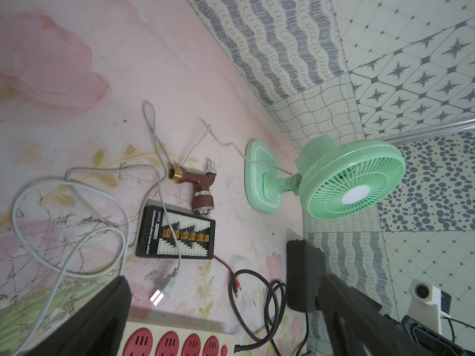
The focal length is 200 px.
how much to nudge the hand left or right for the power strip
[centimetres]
left: 9.4
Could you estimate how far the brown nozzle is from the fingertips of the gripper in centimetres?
28.7
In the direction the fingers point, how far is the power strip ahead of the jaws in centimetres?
7.2
